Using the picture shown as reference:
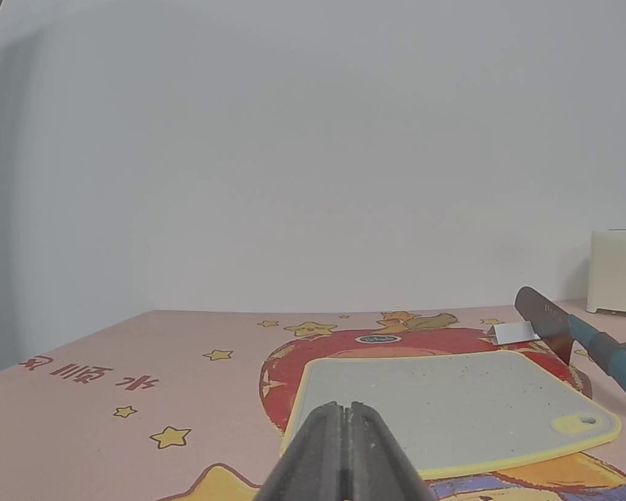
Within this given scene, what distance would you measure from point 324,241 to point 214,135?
0.318m

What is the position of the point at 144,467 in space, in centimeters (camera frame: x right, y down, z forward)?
(-11.2, 14.1, 16.9)

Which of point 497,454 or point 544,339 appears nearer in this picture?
point 497,454

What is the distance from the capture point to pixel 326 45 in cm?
60.3

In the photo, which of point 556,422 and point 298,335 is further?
point 298,335

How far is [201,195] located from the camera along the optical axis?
626 millimetres

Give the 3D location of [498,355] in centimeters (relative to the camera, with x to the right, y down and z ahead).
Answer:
(22.3, 12.8, 33.6)

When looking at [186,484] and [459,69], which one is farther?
[459,69]

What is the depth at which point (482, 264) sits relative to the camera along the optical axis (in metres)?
0.600

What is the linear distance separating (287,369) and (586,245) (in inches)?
28.15

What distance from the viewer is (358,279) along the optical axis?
61.4cm

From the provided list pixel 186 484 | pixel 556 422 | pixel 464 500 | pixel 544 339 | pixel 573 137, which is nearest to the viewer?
pixel 464 500

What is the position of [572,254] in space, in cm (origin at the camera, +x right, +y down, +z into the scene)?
(58.5, 1.0, 58.5)

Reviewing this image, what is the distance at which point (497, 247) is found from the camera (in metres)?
0.597

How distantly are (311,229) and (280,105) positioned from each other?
263 millimetres

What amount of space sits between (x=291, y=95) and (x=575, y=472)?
2.277ft

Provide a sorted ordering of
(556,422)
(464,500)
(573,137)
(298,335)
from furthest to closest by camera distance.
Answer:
(573,137)
(298,335)
(556,422)
(464,500)

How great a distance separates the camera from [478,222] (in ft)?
1.963

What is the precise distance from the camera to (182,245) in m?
0.631

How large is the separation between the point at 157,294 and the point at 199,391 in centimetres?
41.6

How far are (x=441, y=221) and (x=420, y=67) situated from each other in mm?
335

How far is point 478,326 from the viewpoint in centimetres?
46.7

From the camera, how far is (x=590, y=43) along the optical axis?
56.0cm
